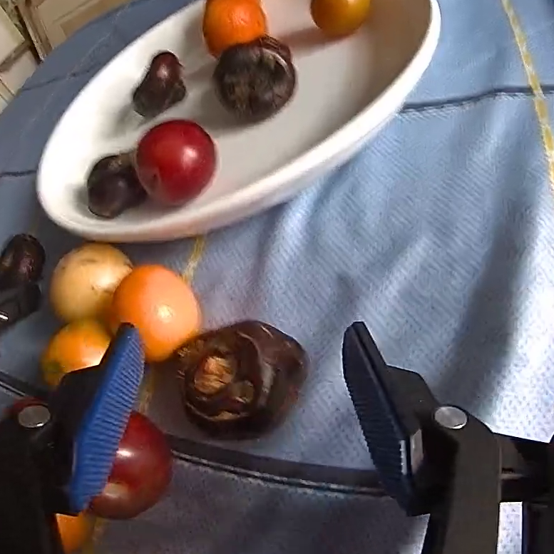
checking depth order, the red fruit located at (176, 157) or the mottled dark fruit located at (243, 373) nearer the camera?
Answer:
mottled dark fruit
Estimate depth: the white plate. Measure in mm. A rough figure will do. Digits only.
Answer:
221
how wide would u say the red fruit located at (176, 157) is
Measure in mm. A rough figure will do. Digits only.
Answer:
38
How far away does the orange located at (342, 0) sit from the point where this was shot, in mm? A rough figure will do. Digits only.
Answer:
231
